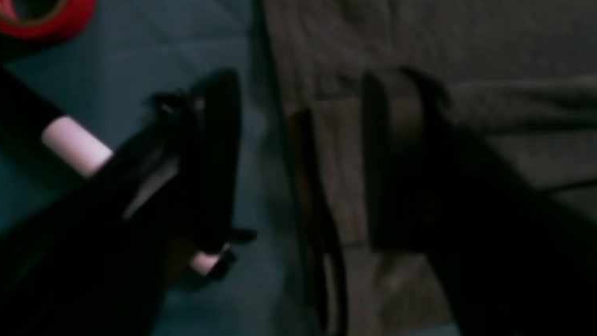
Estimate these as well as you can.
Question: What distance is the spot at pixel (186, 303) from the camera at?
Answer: Estimated at 8 inches.

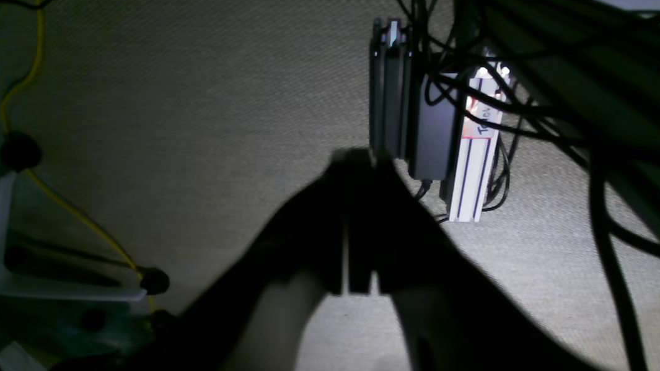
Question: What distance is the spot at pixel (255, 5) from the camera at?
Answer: Estimated at 22 inches.

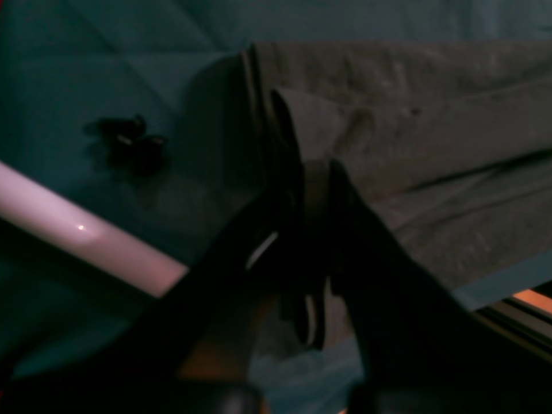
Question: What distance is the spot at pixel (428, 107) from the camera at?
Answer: Estimated at 6 inches.

